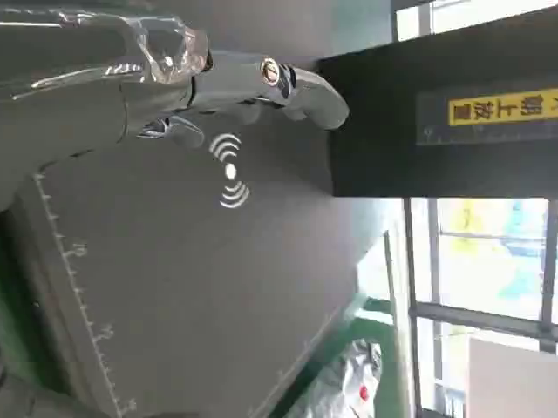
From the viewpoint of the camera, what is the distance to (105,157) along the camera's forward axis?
0.688ft

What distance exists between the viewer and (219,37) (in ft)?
0.95

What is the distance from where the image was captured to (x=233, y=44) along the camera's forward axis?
30.4cm

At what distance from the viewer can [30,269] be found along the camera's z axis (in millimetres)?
179
